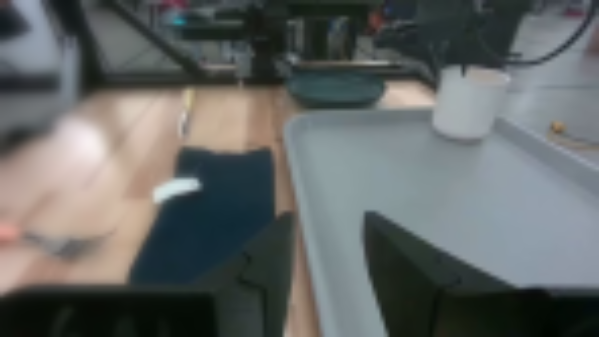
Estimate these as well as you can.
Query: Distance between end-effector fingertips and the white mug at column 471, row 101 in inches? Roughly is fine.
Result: Approx. 15 inches
